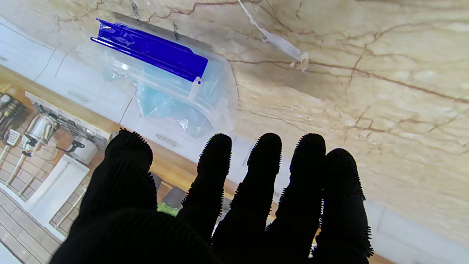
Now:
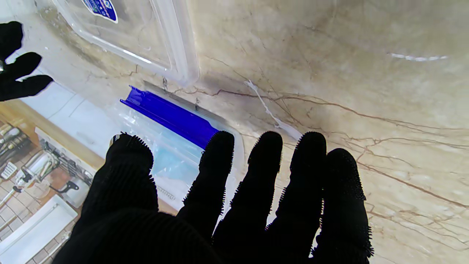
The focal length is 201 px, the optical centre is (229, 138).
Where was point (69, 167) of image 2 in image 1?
[69, 127]
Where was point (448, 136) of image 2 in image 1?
[464, 8]
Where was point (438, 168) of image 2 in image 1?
[447, 57]
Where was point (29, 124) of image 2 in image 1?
[18, 89]
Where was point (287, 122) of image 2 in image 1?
[275, 32]
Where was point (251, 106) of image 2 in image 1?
[233, 19]
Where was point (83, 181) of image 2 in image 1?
[87, 139]
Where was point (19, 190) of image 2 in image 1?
[29, 154]
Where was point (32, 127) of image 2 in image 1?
[21, 91]
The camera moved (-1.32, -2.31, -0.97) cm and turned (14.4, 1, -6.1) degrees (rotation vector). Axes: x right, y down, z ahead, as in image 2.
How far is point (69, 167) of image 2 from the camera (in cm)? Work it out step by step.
Same point in image 1: (69, 127)
Lens distortion: small
Without the rotation = (69, 127) rotated by (-14.4, -1, 6.1) degrees = (61, 160)
Disparity in x = 61 - 69 = -8 px, too small to triangulate
Depth: about 61.7 cm
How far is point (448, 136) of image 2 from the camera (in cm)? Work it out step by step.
Same point in image 1: (464, 8)
Lens distortion: too large to triangulate
Depth: about 11.2 cm
